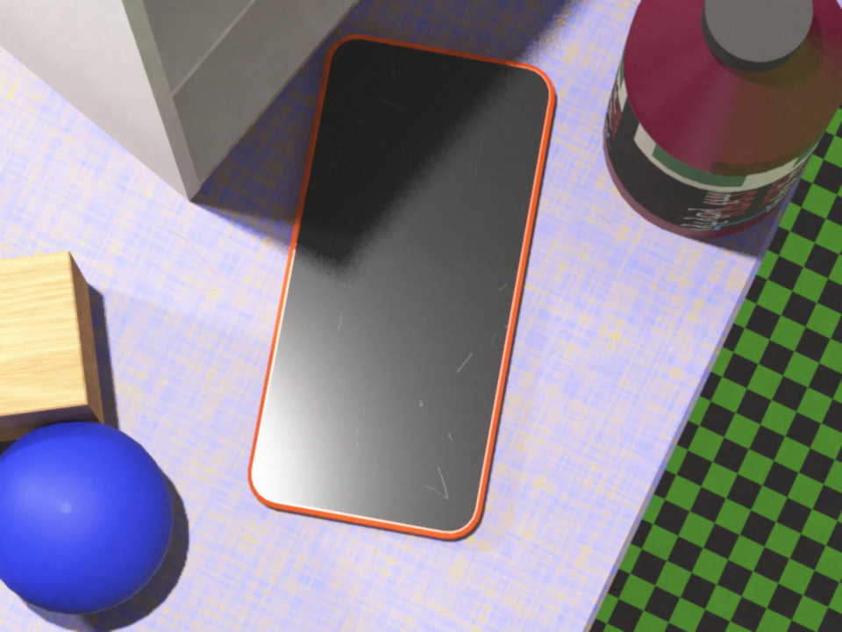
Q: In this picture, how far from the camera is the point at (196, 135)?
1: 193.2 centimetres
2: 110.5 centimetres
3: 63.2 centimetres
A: 2
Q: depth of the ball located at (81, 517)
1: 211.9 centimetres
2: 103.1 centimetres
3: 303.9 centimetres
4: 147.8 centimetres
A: 2
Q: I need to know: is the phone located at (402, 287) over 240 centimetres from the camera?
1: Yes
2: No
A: 2
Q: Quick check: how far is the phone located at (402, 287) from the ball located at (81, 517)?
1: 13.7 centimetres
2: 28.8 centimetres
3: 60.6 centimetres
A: 1
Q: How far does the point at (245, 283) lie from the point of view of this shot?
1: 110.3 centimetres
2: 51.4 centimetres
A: 1
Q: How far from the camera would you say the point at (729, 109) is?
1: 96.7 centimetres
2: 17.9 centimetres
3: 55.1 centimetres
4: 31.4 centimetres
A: 1
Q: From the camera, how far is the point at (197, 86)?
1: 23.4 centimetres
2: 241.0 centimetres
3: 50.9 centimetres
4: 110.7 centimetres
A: 4
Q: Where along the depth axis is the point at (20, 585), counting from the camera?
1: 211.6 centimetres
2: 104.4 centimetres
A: 2
